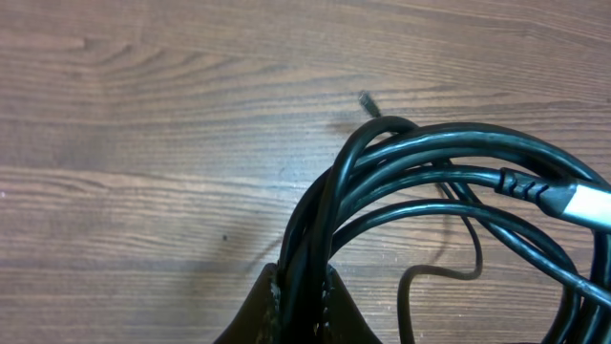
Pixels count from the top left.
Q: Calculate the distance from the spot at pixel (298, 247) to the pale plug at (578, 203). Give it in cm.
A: 7.7 cm.
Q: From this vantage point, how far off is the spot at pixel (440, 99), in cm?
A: 33.5 cm.
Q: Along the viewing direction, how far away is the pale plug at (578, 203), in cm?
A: 8.4 cm.
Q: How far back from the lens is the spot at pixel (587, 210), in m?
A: 0.084 m.
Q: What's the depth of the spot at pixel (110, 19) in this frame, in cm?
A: 28.9 cm.
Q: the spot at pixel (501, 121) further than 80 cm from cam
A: No.
